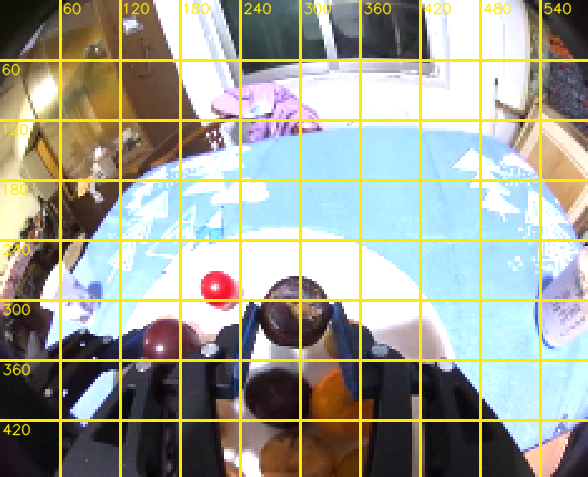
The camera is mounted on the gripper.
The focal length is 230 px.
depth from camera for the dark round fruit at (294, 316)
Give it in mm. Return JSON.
{"estimate_mm": 110}
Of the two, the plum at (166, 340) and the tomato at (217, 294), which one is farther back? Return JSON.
{"estimate": "tomato"}
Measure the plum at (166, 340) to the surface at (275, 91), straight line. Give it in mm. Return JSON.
{"estimate_mm": 908}
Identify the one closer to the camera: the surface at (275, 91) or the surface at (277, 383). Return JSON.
{"estimate": "surface at (277, 383)"}
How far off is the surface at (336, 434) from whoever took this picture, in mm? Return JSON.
{"estimate_mm": 86}
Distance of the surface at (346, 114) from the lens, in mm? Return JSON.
{"estimate_mm": 989}
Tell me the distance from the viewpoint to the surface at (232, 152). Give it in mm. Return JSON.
{"estimate_mm": 371}
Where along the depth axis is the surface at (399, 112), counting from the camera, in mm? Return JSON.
{"estimate_mm": 905}
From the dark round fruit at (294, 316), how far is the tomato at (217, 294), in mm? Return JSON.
{"estimate_mm": 84}
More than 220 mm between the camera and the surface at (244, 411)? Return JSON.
{"estimate": false}
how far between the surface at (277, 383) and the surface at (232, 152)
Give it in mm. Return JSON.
{"estimate_mm": 374}
